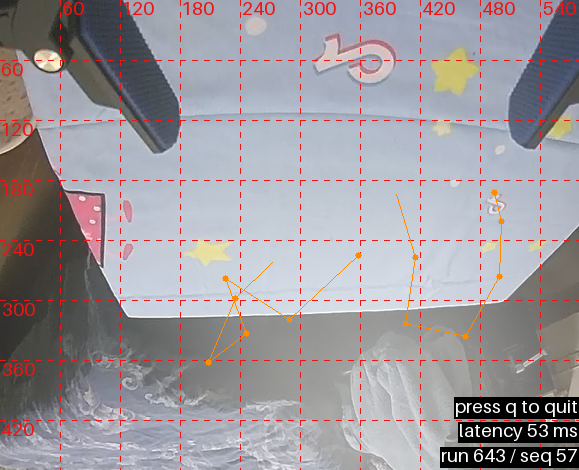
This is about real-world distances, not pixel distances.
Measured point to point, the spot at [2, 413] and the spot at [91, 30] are 145.5 cm apart.
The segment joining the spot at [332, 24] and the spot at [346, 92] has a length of 5.7 cm.
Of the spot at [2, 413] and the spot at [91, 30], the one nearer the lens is the spot at [91, 30].
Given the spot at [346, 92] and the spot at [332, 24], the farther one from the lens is the spot at [346, 92].
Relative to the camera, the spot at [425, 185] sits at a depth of 37.1 cm.
